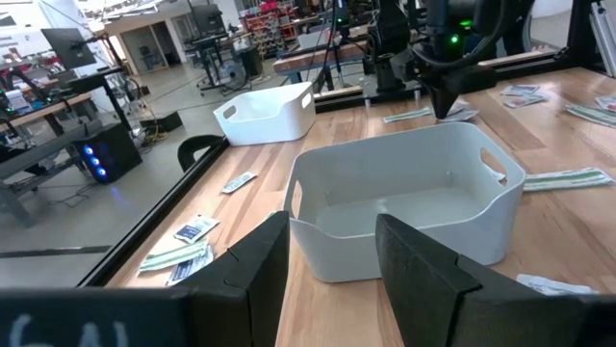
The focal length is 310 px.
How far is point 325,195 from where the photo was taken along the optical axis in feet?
1.293

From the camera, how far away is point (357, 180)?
1.250 ft

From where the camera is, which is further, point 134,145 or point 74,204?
point 134,145

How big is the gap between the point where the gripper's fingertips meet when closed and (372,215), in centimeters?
26.6

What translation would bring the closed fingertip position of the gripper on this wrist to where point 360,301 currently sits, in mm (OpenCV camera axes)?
(34, 90, 163)

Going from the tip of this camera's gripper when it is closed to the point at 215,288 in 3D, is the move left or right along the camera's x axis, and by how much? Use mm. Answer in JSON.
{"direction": "left", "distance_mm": 28}

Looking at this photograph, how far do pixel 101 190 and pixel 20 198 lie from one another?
3.740 ft

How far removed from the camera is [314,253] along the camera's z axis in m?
0.274

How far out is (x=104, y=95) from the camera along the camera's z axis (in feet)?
10.658

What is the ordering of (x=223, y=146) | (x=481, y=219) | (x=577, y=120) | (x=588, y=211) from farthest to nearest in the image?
(x=223, y=146)
(x=577, y=120)
(x=588, y=211)
(x=481, y=219)

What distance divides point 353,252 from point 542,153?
30.4 cm

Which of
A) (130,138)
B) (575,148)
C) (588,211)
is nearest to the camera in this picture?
(588,211)

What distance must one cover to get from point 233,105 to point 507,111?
1.832 feet

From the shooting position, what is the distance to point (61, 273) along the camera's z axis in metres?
2.000

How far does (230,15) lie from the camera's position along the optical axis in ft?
12.627

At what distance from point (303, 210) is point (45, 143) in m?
3.531

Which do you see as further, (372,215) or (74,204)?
(74,204)

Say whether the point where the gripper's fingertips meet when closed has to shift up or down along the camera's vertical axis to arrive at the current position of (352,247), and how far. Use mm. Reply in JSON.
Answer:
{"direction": "down", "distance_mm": 40}

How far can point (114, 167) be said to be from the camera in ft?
10.054

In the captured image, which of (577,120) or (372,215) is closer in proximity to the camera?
(372,215)

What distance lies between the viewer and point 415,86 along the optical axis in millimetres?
683

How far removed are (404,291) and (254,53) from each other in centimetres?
407.7

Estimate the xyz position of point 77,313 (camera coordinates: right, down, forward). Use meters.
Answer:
(-0.026, 0.015, 0.034)

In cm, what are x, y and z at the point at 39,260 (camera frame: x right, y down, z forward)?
(-191.8, 59.6, 218.5)

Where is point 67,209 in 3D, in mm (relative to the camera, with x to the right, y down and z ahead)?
(-2236, 305, 2840)

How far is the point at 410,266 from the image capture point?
0.262ft

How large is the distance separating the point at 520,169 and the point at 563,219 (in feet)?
0.381
